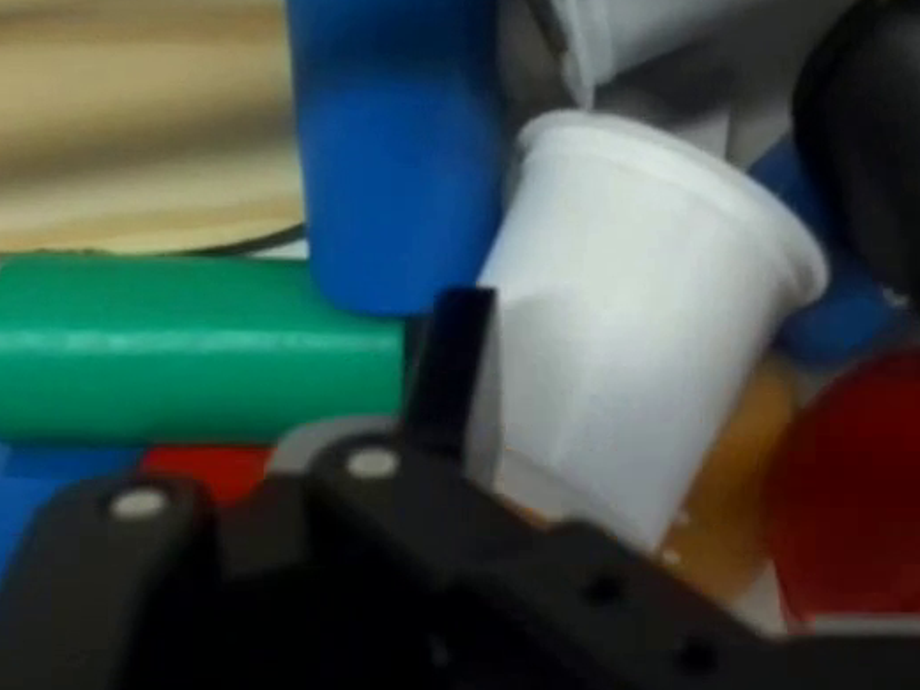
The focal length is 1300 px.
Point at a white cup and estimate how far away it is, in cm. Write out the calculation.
Location: (634, 326)
Endpoints: (489, 253), (738, 402)
Size in pixels = sqrt((738 - 489)**2 + (402 - 253)**2) = 290 px
Actual size ~ 3.9 cm
Depth = focal length * actual size / size in pixels = 1300 * 3.9 / 290 = 17.5 cm
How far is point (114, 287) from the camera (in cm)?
19.1
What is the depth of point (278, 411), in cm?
18.8
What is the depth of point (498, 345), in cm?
15.7
